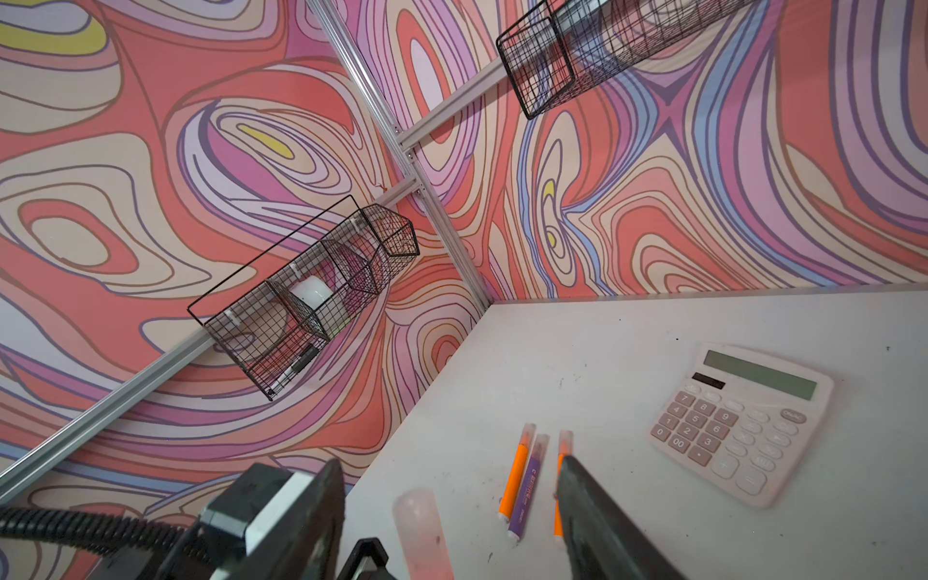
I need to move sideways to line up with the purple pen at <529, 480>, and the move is 117mm to the right.
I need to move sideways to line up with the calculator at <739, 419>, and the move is 321mm to the right.
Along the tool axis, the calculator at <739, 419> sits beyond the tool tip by 187mm.
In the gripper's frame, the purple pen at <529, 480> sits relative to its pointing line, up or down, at 323mm down.
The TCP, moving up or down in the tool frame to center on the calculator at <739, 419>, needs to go 187mm down.
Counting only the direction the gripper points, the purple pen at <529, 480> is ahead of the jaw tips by 218mm.
